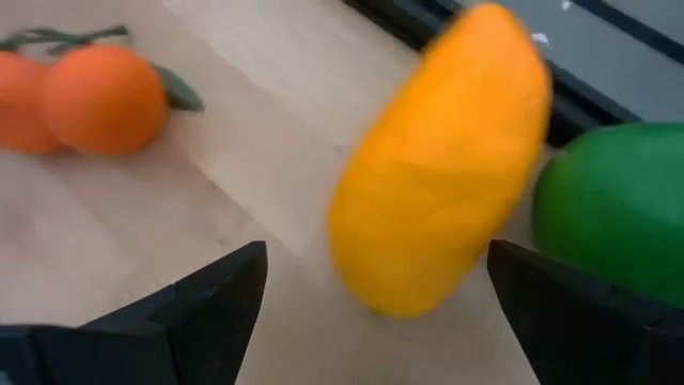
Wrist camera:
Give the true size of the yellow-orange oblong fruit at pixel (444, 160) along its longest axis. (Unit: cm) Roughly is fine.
10 cm.

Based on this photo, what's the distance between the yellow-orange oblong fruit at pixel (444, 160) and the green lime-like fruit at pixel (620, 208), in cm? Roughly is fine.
5 cm.

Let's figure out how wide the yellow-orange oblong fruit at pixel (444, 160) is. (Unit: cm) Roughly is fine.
5 cm.

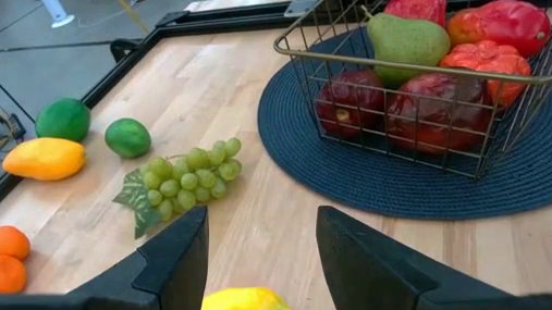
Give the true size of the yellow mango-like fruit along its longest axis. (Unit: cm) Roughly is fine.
11 cm.

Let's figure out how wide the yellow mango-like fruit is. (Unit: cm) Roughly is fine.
6 cm.

